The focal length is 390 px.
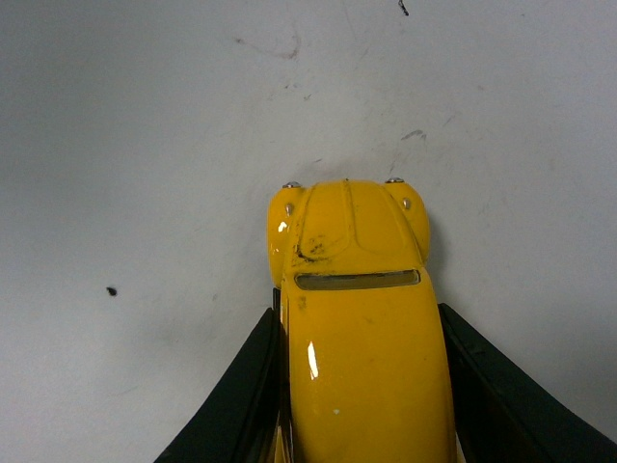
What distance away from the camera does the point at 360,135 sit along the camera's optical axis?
135 millimetres

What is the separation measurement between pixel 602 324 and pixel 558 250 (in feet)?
0.084

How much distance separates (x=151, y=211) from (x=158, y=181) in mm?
10

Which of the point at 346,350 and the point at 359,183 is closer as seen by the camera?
the point at 346,350

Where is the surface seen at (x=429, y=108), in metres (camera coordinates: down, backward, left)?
(-0.047, -0.140, -0.044)

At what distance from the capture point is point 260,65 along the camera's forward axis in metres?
0.141

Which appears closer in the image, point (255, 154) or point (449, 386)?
point (449, 386)

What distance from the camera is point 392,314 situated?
3.36 inches

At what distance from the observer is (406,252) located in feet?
0.317

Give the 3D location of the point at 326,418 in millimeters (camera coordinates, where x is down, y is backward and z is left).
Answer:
(36, -76, -3)

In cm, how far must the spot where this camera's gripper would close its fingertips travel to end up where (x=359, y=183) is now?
3.8

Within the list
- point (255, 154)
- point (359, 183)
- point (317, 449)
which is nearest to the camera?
point (317, 449)

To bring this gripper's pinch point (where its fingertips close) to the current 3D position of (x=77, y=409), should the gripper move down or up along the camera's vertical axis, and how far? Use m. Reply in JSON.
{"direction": "down", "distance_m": 0.025}

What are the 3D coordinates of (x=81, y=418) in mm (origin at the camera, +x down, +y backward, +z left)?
(50, -104, 62)

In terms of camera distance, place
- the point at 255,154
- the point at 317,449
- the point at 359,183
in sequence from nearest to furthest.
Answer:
the point at 317,449
the point at 359,183
the point at 255,154

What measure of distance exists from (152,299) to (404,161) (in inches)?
3.73

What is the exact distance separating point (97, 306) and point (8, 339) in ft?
0.088

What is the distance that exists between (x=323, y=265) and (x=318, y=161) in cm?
4.9

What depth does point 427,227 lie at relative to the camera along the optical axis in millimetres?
107

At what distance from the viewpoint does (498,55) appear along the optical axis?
0.485ft

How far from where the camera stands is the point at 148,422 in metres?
0.104

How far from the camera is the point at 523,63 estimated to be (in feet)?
0.483

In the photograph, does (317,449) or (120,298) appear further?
(120,298)

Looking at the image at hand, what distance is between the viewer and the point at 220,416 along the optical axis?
6.6cm

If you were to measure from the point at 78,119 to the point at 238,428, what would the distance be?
120mm

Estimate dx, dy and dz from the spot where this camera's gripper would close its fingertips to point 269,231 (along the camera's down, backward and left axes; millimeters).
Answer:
(-24, -8, 19)

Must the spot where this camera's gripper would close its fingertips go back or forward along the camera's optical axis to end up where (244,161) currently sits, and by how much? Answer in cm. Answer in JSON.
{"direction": "forward", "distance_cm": 2.9}
